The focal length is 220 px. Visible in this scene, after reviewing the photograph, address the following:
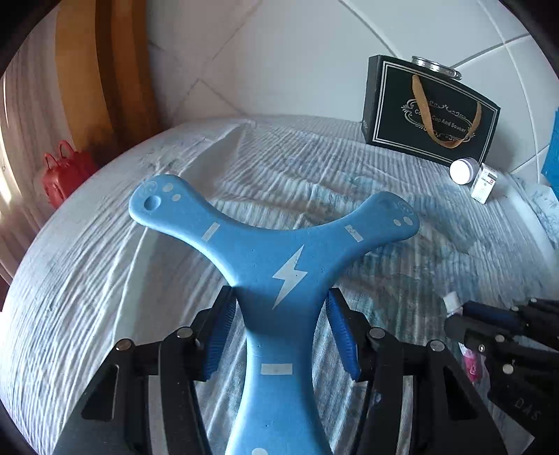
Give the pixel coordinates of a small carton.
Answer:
(484, 182)

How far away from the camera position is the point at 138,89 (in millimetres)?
358

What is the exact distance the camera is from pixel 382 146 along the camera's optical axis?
0.931 ft

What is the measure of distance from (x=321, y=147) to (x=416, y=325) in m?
0.250

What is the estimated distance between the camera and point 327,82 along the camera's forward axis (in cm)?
35.0

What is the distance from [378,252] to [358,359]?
10.4 cm

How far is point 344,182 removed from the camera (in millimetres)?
215

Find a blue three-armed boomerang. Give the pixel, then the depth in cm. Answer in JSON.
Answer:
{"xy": [280, 259], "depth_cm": 12.4}

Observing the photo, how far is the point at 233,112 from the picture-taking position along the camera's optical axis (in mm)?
417

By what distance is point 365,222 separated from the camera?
0.138m

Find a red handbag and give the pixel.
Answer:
(61, 172)

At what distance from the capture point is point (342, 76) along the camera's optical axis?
13.16 inches

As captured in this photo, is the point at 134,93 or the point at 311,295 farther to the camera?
the point at 134,93

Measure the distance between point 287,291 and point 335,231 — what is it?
0.164 ft

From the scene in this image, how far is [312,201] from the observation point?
19.5 cm

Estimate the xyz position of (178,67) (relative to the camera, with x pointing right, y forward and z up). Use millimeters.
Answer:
(-224, 331, 375)

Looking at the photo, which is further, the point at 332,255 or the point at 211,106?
the point at 211,106

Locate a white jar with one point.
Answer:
(463, 170)

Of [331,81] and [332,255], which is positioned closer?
[332,255]

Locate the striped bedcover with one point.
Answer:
[105, 280]

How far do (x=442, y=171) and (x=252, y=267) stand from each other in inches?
12.56

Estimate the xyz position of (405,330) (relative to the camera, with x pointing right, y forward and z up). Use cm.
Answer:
(8.0, 10.9, -6.0)

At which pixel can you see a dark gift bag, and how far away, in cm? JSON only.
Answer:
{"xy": [430, 112], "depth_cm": 22.0}
